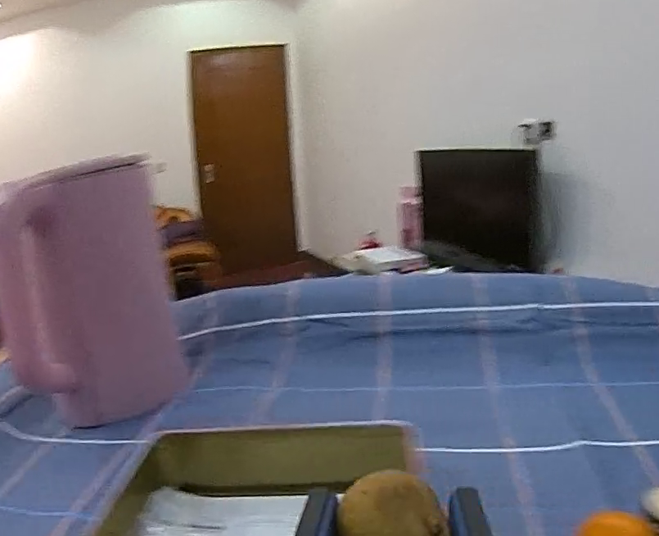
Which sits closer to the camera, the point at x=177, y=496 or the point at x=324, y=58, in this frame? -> the point at x=177, y=496
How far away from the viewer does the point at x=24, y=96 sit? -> 3.55 m
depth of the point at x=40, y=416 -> 0.39 m
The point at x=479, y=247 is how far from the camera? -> 1.90 m
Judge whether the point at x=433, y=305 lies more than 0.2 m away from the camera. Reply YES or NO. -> YES
